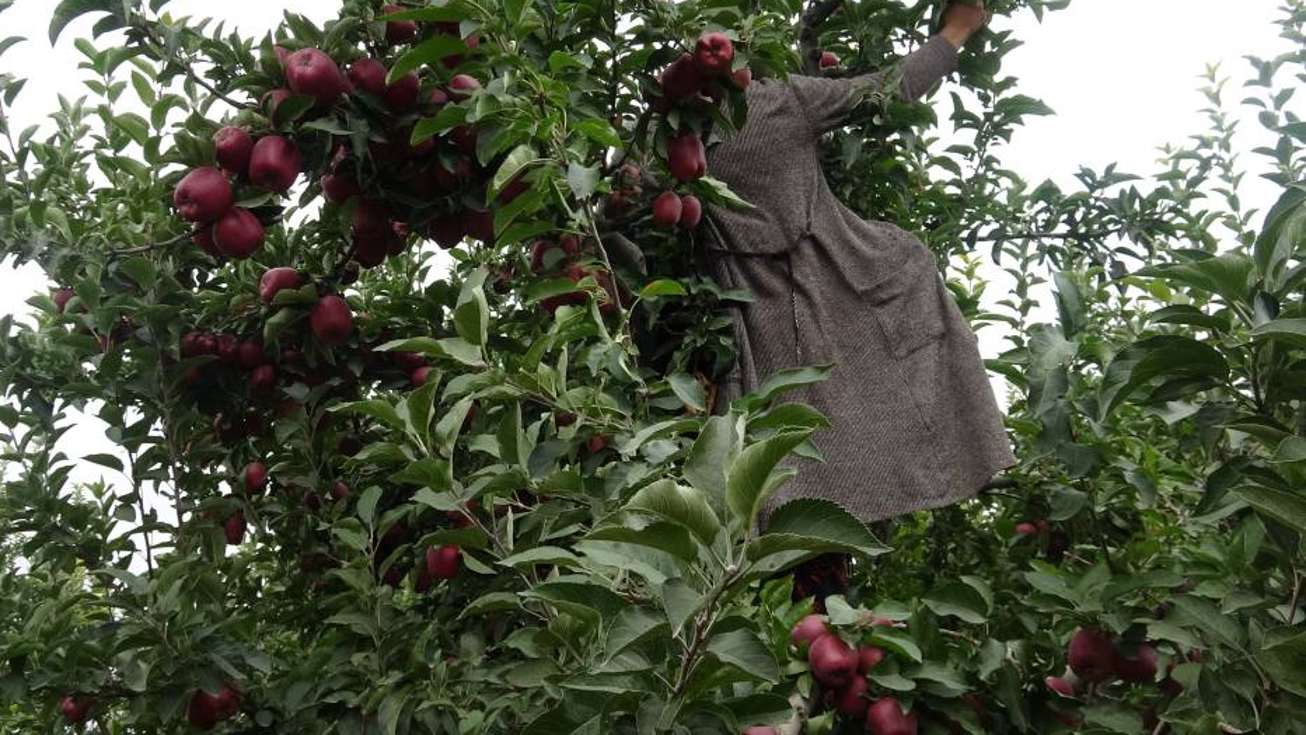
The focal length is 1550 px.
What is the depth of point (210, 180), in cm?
308.0
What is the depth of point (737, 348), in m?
3.348
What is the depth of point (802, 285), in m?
3.407
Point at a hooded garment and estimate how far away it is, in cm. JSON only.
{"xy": [848, 310], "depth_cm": 343.9}
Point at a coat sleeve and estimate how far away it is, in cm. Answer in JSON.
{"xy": [856, 89], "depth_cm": 346.3}
